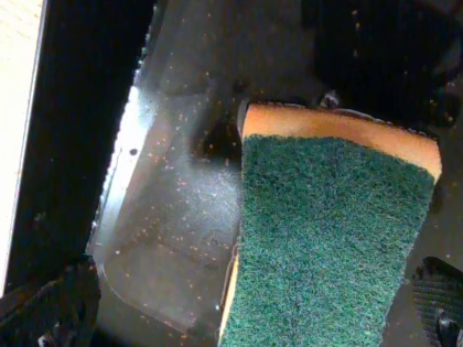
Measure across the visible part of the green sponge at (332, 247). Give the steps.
Real span ~ 4.5 cm
Edge pixels: (240, 237), (405, 256)
Span in the image = sqrt((405 - 240)**2 + (256 - 237)**2) = 166 px
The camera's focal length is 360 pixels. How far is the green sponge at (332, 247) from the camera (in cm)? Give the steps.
Depth = focal length * real span / span in the image = 360 * 4.5 / 166 = 9.8 cm
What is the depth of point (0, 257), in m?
0.180
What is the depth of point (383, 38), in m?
0.105
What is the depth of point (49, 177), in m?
0.111
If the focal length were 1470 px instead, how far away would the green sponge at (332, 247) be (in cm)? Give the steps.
Depth = focal length * real span / span in the image = 1470 * 4.5 / 166 = 39.8 cm
